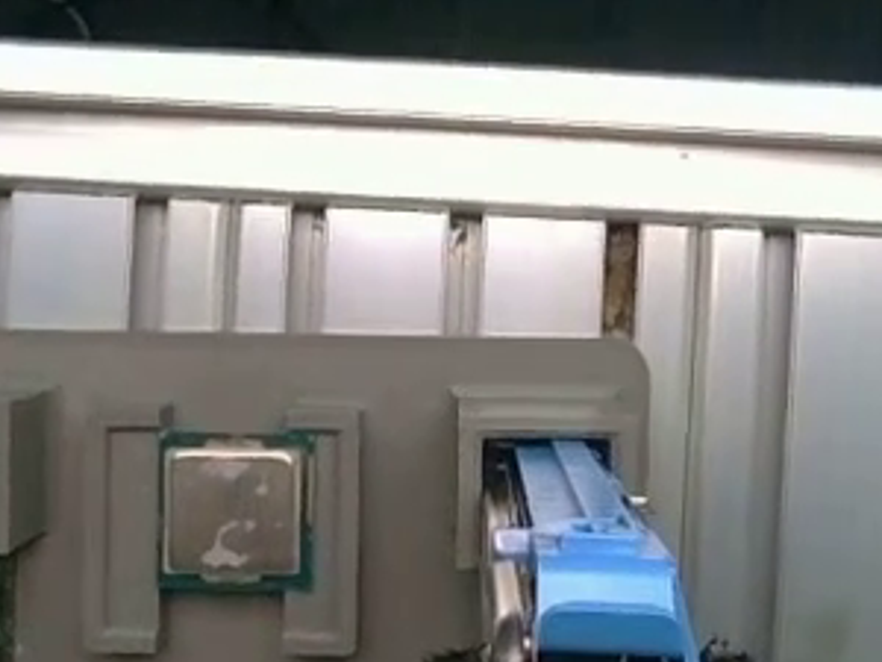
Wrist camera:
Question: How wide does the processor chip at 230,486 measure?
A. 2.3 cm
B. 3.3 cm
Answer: B

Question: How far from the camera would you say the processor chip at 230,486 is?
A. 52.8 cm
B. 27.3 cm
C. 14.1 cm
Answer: B

